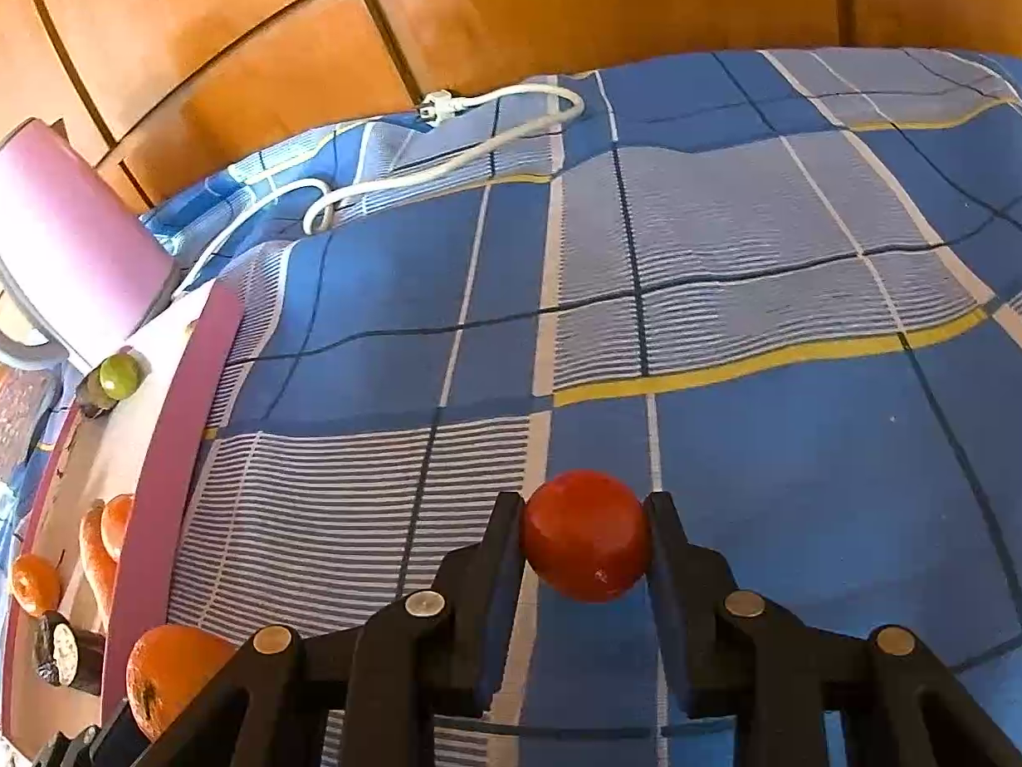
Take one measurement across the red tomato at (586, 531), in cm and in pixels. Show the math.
True span ≈ 3.0 cm
Endpoints: (586, 469), (586, 602)
Span in the image = 602 - 469 = 133 px
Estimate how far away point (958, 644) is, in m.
0.08
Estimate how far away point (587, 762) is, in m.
0.10
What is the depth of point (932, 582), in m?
0.10
